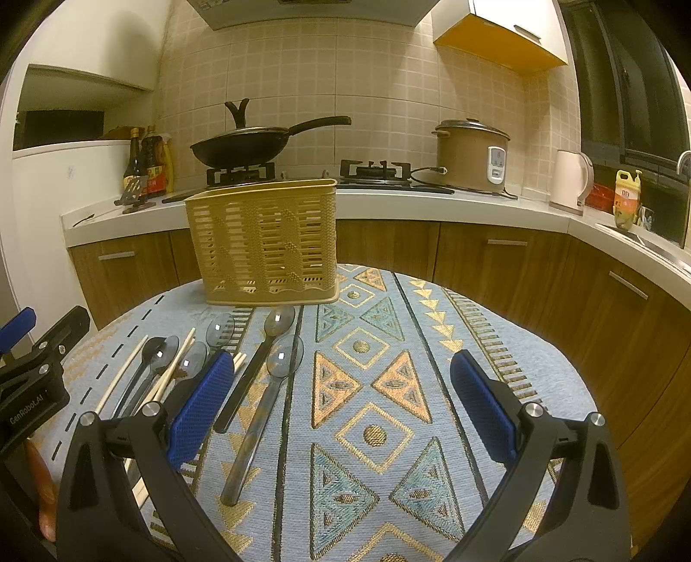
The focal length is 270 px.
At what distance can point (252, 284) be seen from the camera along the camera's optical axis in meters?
0.317

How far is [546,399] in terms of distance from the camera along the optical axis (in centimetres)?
17.1

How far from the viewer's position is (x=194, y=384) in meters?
0.078

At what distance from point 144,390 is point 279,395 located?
0.460 feet

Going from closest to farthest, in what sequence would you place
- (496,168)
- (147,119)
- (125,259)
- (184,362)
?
(184,362) → (125,259) → (496,168) → (147,119)

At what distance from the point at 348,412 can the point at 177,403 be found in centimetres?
14.8

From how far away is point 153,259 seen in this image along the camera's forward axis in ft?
1.633

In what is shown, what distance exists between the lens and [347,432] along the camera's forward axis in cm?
17.1

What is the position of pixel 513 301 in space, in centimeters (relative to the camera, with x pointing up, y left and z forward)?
(-5.9, -49.7, 66.4)

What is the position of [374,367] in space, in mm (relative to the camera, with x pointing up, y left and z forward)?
(-78, -27, 232)

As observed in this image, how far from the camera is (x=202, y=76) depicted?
2.447ft

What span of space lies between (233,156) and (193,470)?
0.712m

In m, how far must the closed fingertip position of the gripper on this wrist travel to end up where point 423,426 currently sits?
0.102

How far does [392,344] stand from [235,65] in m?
1.175

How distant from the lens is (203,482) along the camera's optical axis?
12.3 cm

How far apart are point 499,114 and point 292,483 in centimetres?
145.0

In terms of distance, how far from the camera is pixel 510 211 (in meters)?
0.523

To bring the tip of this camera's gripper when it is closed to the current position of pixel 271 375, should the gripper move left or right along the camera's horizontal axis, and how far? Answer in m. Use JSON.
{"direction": "left", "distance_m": 0.066}

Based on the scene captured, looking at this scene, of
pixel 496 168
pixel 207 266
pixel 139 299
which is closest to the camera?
pixel 207 266

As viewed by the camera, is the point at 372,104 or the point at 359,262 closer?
the point at 359,262

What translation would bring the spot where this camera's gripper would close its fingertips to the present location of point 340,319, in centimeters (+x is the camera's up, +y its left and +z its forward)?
(-0.7, 0.5, 17.2)

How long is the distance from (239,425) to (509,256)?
68.8 centimetres

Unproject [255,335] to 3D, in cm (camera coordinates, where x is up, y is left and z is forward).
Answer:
(-5.9, 9.6, 27.5)

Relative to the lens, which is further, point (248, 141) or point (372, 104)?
point (372, 104)

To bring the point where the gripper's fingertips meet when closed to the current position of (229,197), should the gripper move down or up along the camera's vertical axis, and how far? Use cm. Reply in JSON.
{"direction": "up", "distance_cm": 12.9}

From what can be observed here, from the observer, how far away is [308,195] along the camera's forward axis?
0.271 m
